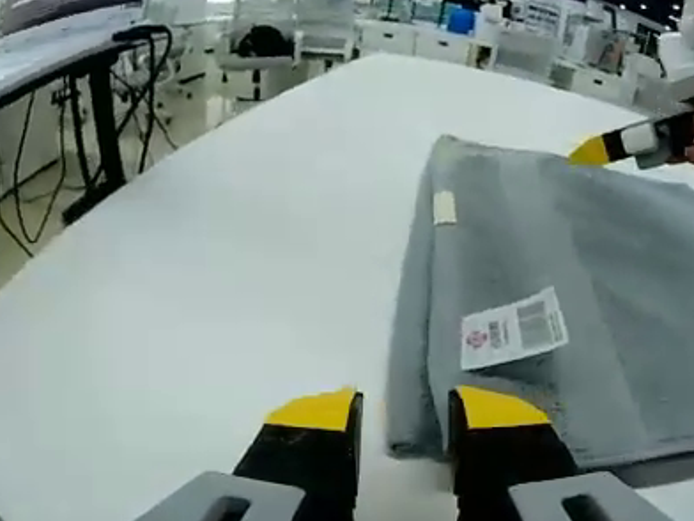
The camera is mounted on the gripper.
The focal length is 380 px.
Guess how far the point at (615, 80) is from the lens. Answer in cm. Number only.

198.4

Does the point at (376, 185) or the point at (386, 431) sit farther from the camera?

point at (376, 185)

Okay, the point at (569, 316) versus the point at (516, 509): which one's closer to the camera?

point at (516, 509)

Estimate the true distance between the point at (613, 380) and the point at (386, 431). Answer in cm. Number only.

11.5

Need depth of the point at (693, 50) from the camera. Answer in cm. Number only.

16.4

